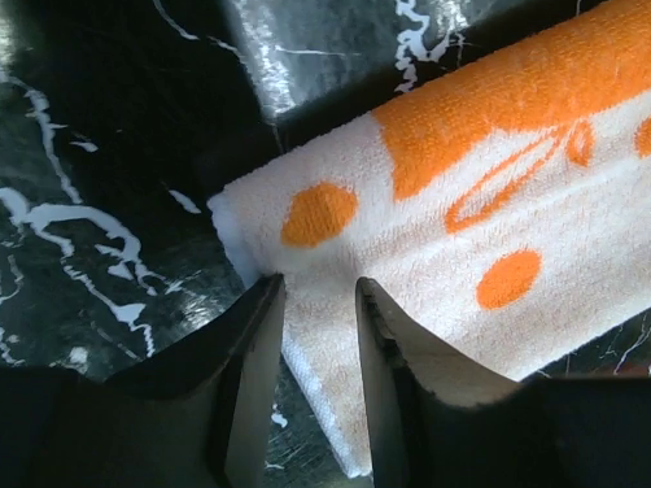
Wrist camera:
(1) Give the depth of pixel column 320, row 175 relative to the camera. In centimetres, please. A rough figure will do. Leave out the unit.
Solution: 13
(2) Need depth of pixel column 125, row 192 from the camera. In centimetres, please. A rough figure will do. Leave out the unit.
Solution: 12
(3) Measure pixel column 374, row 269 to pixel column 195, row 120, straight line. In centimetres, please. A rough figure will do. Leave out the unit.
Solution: 7
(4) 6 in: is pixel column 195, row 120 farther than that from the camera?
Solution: nope
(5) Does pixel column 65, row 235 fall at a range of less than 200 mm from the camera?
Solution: yep
